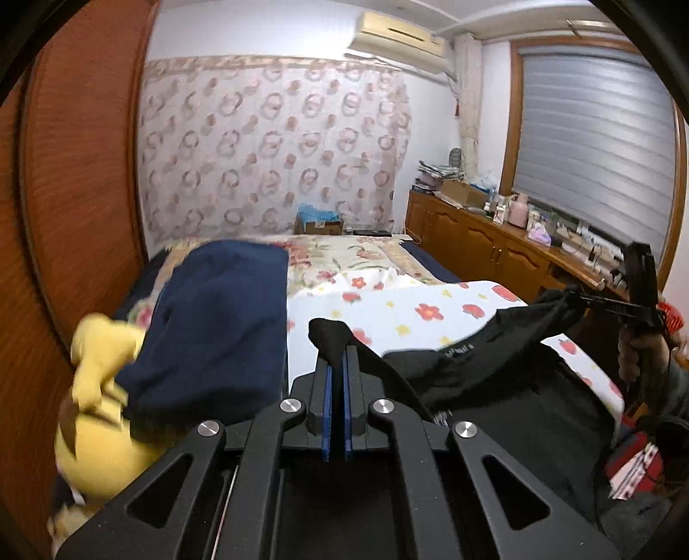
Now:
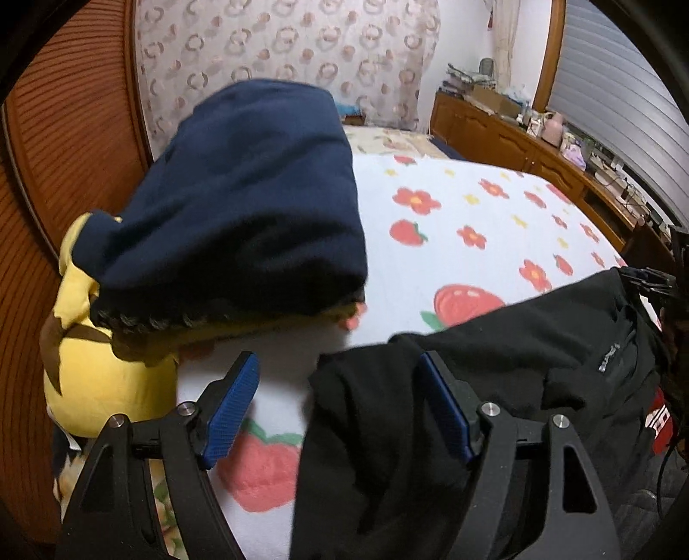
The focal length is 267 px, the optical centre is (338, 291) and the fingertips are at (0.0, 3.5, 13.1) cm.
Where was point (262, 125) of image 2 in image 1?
[225, 309]
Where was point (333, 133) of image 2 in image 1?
[272, 315]
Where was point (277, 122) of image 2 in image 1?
[235, 307]
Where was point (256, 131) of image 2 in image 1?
[221, 314]
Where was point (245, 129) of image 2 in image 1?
[215, 311]
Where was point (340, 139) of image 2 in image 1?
[278, 318]
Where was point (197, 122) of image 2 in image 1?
[185, 283]
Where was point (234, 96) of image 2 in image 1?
[211, 260]
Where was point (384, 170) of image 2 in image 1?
[330, 312]
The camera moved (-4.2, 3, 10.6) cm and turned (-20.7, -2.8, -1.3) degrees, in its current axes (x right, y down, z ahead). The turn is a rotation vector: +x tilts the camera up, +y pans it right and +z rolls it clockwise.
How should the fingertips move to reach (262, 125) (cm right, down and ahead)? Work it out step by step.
In image 1: (225, 309)
Lens distortion: too large to triangulate
Depth by eye: about 13.8 cm
Right of the camera: about -4.7 cm
Down from the camera: about -10.3 cm
Offset = (right, down, depth) - fingertips = (-4.7, -10.3, 13.8) - (0.0, 3.5, 13.1) = (-4.7, -13.8, 0.7) cm
Between the fingers? no
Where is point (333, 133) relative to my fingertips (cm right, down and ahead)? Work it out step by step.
In image 1: (272, 315)
Lens distortion: too large to triangulate
Depth by eye: about 15.5 cm
Right of the camera: about -0.3 cm
Down from the camera: about -10.4 cm
Offset = (right, down, depth) - fingertips = (-0.3, -10.4, 15.5) - (0.0, 3.5, 13.1) = (-0.3, -13.9, 2.4) cm
Between the fingers? no
